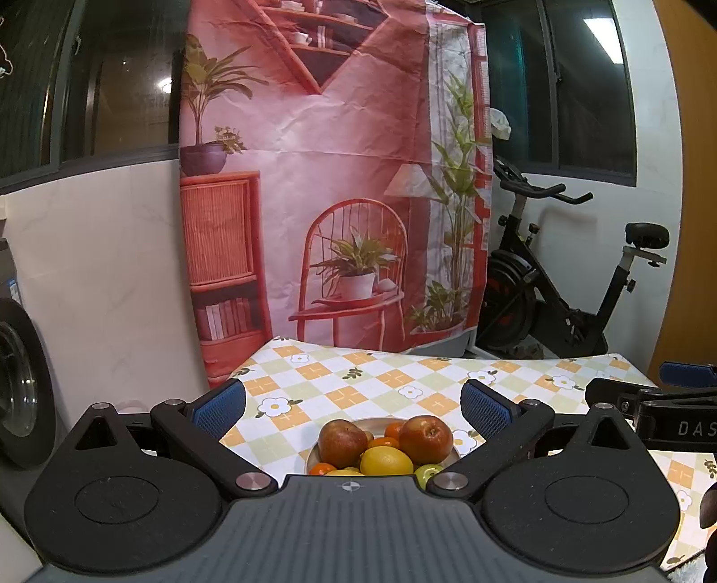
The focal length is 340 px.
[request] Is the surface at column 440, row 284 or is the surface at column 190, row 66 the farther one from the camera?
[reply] the surface at column 440, row 284
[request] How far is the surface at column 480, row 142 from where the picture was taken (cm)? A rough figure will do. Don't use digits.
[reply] one hundred twenty-six centimetres
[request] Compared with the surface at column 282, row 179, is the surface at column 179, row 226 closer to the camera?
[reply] no
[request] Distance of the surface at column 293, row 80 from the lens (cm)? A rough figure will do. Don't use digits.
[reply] seventy-nine centimetres
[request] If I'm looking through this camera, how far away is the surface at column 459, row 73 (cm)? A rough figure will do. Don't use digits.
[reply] one hundred ten centimetres
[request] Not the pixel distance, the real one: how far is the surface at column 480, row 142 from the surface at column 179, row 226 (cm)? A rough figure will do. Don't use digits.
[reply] one hundred twenty-four centimetres
